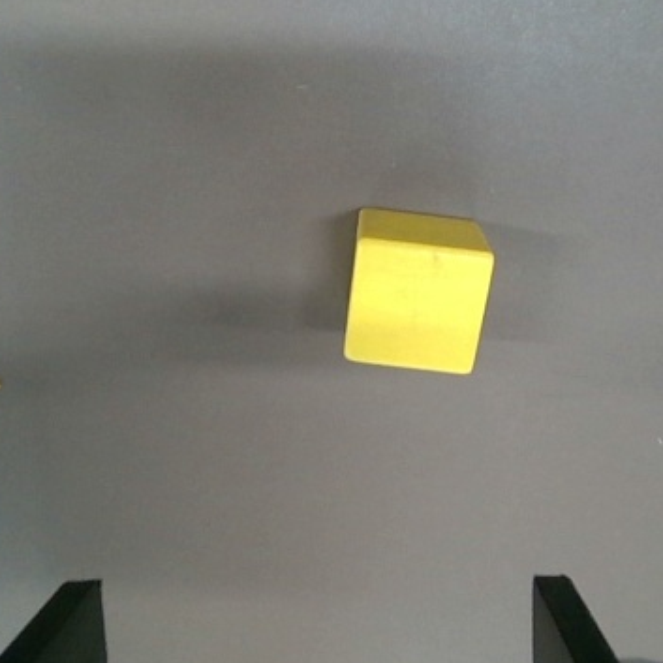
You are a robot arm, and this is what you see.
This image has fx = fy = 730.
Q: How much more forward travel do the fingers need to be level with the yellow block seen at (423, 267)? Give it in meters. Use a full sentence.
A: The forward offset of the yellow block seen at (423, 267) from the gripper's fingertips along the gripper's pointing direction is 0.103 meters.
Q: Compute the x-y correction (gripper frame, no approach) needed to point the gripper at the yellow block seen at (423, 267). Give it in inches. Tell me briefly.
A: The gripper should go 1.3 inches right and 2.7 inches up.
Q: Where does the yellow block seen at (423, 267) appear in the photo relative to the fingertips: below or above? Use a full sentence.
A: The yellow block seen at (423, 267) appears above the fingertips in the photo.
